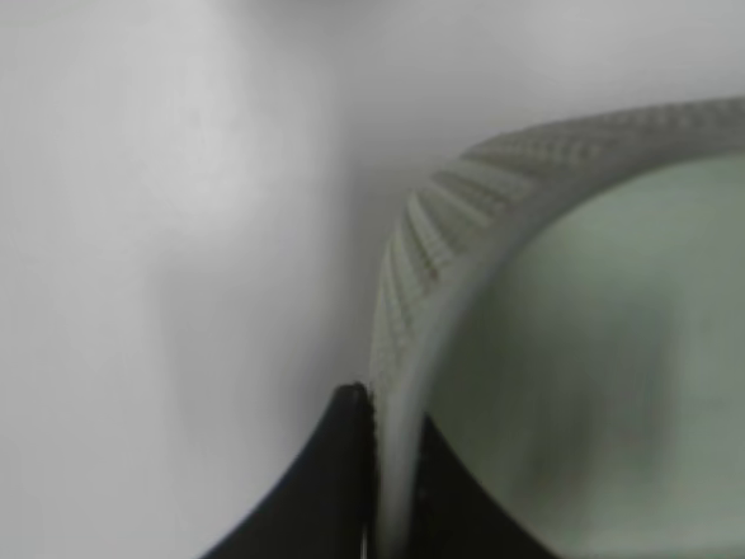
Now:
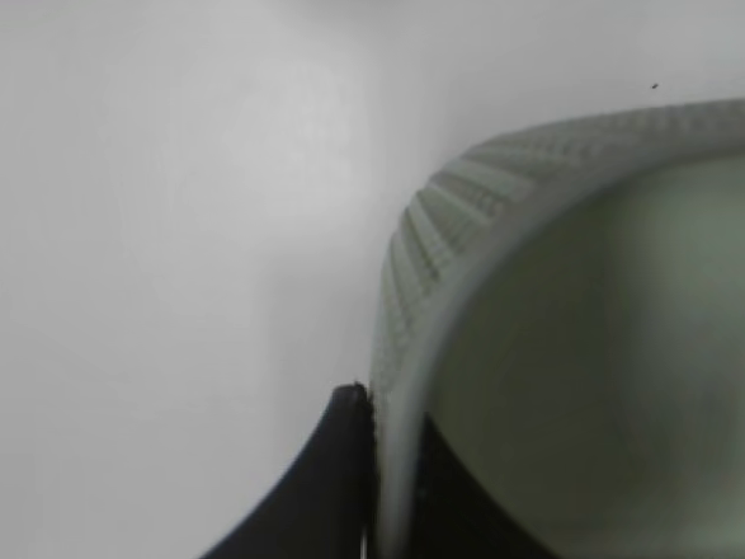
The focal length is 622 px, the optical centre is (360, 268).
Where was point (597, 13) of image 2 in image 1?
[576, 71]
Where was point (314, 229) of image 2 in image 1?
[289, 294]
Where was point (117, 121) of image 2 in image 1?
[61, 186]
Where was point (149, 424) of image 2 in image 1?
[105, 513]
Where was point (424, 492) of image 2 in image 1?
on the gripper
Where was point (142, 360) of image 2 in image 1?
[96, 445]
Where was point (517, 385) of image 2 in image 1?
[522, 464]
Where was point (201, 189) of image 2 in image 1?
[162, 258]
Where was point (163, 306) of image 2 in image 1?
[119, 386]
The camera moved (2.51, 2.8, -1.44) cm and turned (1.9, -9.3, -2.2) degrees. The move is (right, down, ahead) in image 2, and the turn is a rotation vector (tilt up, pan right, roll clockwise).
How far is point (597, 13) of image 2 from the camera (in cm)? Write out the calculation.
Match in image 1: (576, 71)
Lens distortion: small
Without the rotation = (576, 71) rotated by (-1.9, 9.3, 2.2) degrees = (702, 91)
Shift in x = 702 - 597 = 105 px
Pixels from centre = 702 - 360 = 342 px
Depth = (focal length × move right - pixels from centre × move ahead) / shift = (622 × 2.51 - 342 × (-1.44)) / 105 = (1561.22 - (-492.48)) / 105 = 2053.7 / 105 = 19.6 cm
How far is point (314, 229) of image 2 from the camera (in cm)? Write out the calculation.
Match in image 1: (289, 294)
Lens distortion: small
Without the rotation = (289, 294) rotated by (-1.9, 9.3, 2.2) degrees = (389, 314)
Shift in y = 314 - 229 = 85 px
Pixels from centre = 314 - 268 = 46 px
Depth = (focal length × move down - pixels from centre × move ahead) / shift = (622 × 2.8 - 46 × (-1.44)) / 85 = (1741.6 - (-66.24)) / 85 = 1807.84 / 85 = 21.3 cm
